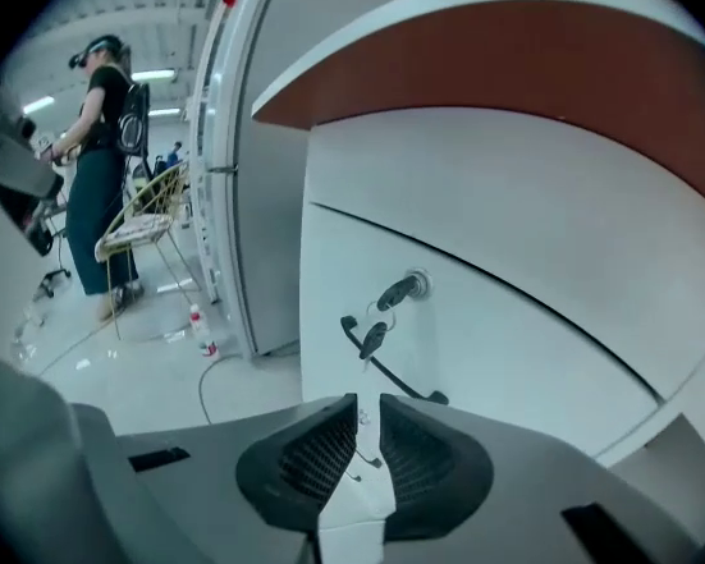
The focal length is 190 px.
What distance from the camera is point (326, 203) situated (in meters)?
0.170

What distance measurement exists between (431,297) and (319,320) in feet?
0.533

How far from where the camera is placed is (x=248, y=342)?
64.0cm

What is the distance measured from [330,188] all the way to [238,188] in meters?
0.393

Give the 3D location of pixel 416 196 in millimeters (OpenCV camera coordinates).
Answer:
(34, -47, 98)

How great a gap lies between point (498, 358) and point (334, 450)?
0.094 metres

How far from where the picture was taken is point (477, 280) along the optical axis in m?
0.084

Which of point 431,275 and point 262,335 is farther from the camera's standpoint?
point 262,335

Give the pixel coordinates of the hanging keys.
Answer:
[370,338]

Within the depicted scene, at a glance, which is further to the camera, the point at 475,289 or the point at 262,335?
the point at 262,335

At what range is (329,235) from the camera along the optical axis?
0.180m

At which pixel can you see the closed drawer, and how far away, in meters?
(500, 354), 0.077 meters

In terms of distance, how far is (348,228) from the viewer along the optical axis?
0.511ft

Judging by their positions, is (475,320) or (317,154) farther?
(317,154)

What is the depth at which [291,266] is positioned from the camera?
633 millimetres

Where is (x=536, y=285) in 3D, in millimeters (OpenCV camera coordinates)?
(75, 0, 60)

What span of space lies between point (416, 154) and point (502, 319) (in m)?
0.095

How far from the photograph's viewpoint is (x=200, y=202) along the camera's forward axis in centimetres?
73.1

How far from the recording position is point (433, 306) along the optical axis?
108 mm
